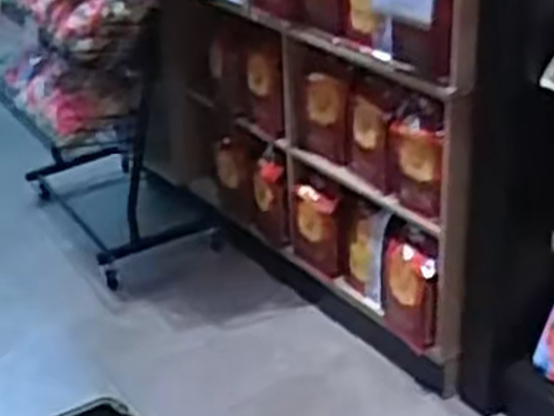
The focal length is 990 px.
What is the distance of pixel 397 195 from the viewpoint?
2173 millimetres

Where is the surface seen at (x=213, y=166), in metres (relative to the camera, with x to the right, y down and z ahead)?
(-0.180, -0.117, 2.776)

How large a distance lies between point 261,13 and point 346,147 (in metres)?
0.361

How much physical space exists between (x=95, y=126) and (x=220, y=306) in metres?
0.583

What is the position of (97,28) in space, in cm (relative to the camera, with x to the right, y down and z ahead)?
(-44.0, -44.0, 240.8)

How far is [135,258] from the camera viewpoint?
9.253 ft

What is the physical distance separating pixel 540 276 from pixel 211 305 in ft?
2.958

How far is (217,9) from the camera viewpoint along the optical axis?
2.380 m

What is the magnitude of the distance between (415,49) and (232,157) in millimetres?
959

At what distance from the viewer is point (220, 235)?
2.863 metres

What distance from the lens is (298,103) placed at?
235.7cm

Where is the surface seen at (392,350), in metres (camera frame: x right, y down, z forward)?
(0.271, 0.341, 2.408)

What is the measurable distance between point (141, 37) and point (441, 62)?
89.0 cm

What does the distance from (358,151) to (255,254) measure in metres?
0.707

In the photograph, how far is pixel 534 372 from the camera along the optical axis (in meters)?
2.145

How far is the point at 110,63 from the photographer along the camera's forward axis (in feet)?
8.124

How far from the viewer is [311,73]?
2332 millimetres

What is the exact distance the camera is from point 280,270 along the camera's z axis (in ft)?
8.904
